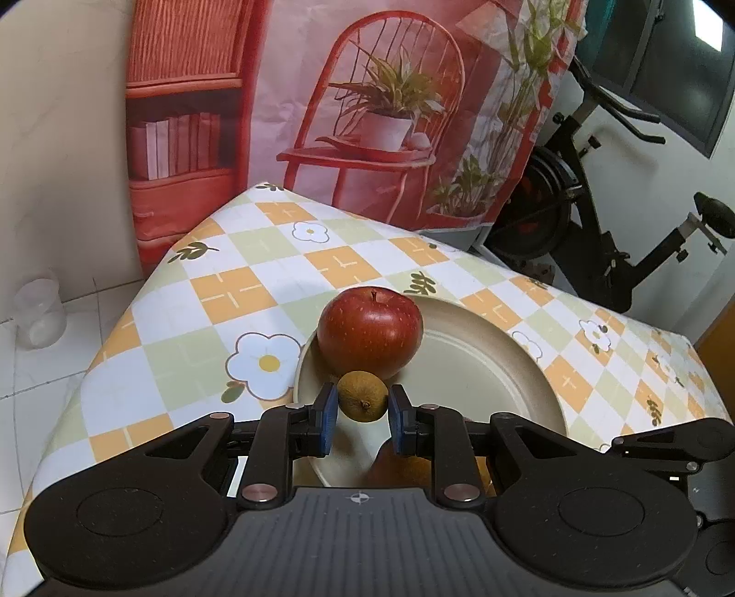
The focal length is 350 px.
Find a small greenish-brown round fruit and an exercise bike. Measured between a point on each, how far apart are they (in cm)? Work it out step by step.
Small greenish-brown round fruit: at (362, 395), depth: about 14.8 cm
Exercise bike: at (588, 222), depth: about 106.4 cm
Offset in the image plane: about 93.6 cm
Depth offset = 106.4 - 14.8 = 91.6 cm
Straight-line distance = sqrt(offset in the image plane^2 + depth offset^2) = sqrt(93.6^2 + 91.6^2) = 131.0 cm
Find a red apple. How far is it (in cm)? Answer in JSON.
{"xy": [370, 335], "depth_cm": 18.7}
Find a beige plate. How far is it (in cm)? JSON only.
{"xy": [483, 349], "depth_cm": 27.0}
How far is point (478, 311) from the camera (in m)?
0.33
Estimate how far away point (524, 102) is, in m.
0.86
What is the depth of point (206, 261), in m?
0.28
